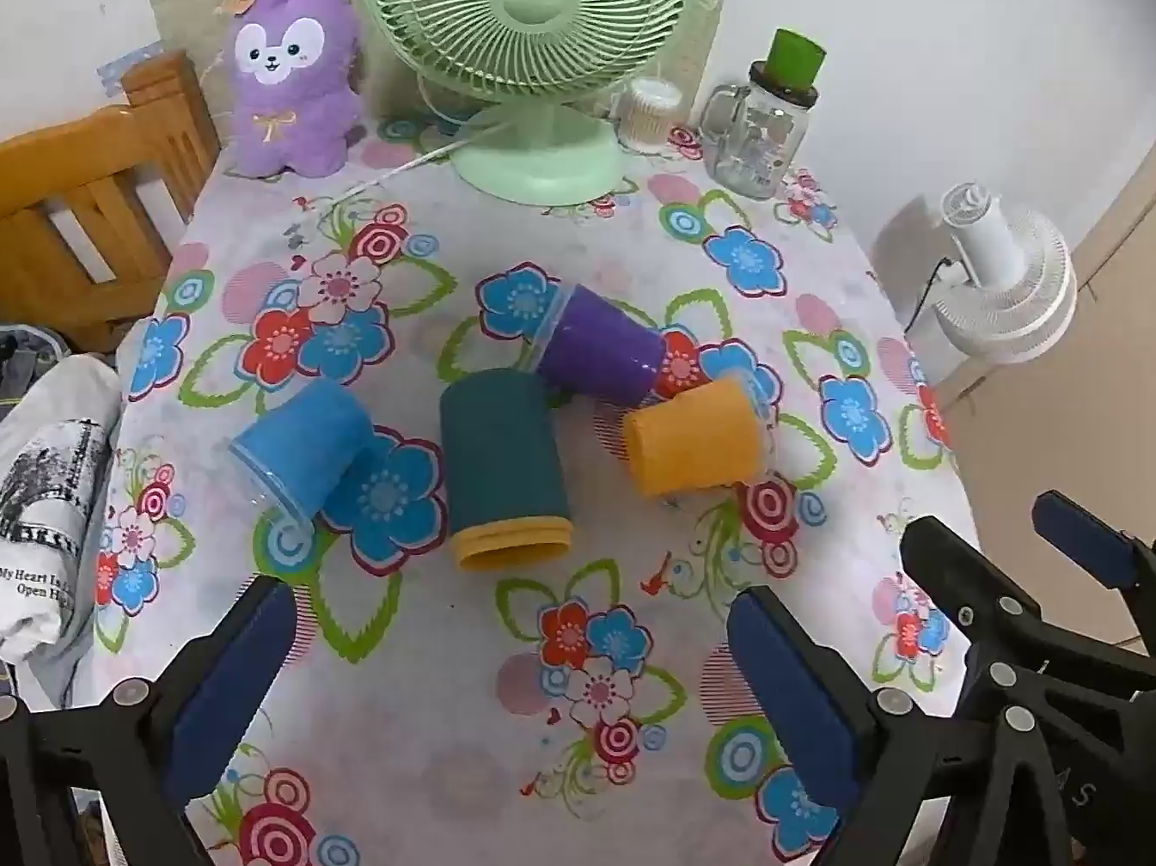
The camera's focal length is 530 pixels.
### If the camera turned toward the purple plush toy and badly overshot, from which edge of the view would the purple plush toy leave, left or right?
right

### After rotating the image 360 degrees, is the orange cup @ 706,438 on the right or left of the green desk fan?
right

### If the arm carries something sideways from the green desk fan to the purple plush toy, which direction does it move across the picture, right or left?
left

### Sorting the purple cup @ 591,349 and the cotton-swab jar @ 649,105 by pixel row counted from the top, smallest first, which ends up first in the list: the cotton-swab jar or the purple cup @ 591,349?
the cotton-swab jar

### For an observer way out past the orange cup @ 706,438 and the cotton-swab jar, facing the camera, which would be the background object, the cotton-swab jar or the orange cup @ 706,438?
the orange cup

